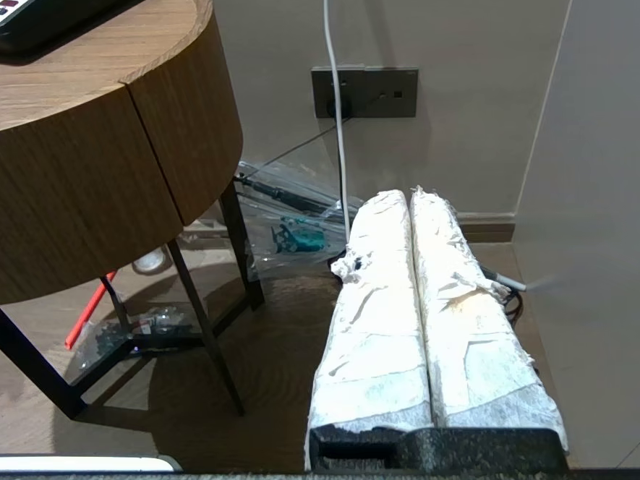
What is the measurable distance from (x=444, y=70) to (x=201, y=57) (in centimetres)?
45.0

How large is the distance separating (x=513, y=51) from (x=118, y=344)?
840mm

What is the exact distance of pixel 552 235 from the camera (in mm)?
749

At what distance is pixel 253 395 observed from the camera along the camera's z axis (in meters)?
0.814

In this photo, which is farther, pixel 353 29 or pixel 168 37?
pixel 353 29

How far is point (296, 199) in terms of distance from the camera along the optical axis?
91.5 cm

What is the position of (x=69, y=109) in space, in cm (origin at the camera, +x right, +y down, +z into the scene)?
(-17.6, -9.3, 34.4)

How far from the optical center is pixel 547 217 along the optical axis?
768mm

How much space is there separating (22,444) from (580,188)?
96.7 cm

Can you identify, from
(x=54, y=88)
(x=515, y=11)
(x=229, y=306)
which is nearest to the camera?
(x=54, y=88)

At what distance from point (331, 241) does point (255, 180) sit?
0.621 ft

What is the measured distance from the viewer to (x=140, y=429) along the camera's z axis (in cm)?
79.7

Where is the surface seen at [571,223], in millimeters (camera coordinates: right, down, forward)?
(382, -25, 668)

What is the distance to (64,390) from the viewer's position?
0.787 meters

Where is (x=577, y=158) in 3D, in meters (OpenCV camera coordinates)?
(0.377, -0.119, 0.643)

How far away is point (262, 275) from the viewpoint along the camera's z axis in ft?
2.898

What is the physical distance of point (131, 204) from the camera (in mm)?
422

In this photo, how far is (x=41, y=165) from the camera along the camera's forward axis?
1.168 ft

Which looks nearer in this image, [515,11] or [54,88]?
[54,88]

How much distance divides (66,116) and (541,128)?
0.721 meters

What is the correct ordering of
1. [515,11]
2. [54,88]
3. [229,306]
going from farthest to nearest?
[229,306] > [515,11] > [54,88]

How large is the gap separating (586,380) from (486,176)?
422 millimetres
